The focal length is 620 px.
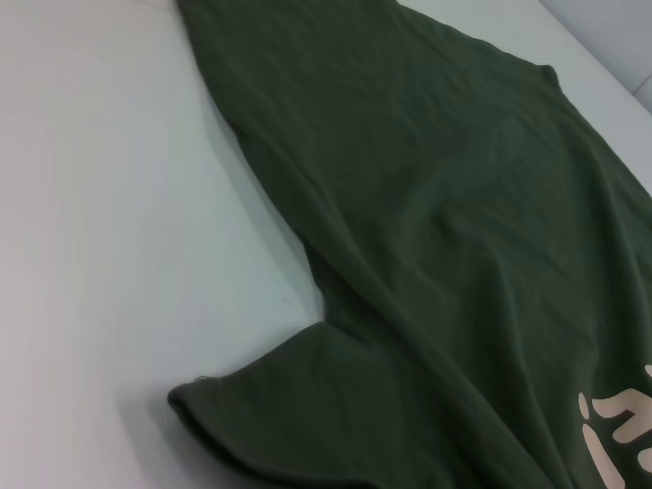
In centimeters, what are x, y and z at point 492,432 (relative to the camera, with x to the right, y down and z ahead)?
(7.1, 7.5, 25.6)

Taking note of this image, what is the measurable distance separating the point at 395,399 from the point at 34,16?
0.848 feet

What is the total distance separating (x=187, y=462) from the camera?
19.4 centimetres

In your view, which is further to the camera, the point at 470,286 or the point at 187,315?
the point at 470,286

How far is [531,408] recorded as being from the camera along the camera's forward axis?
10.92 inches

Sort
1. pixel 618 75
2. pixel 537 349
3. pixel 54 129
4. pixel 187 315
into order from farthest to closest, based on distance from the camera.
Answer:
pixel 618 75
pixel 537 349
pixel 54 129
pixel 187 315

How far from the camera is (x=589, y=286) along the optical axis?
421 mm

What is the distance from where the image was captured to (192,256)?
25.6cm

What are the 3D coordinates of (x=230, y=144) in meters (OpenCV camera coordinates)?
(-0.047, -0.055, 0.327)

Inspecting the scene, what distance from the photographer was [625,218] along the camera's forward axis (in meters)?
0.55

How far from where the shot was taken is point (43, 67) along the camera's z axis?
0.958 feet

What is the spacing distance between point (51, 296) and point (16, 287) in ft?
0.04

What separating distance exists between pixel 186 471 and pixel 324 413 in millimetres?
60

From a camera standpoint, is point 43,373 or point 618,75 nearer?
point 43,373

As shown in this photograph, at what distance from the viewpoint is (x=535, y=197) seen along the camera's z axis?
1.579ft

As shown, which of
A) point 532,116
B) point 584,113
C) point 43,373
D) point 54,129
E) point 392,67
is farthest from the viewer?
point 584,113

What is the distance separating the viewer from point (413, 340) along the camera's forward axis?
0.907 feet

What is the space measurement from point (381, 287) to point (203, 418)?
11.3cm

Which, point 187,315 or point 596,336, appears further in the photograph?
point 596,336

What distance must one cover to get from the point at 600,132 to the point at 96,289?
26.64 inches

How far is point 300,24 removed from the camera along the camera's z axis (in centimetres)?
48.1

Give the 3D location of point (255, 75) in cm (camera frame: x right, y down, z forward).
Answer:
(-4.0, -10.7, 38.5)
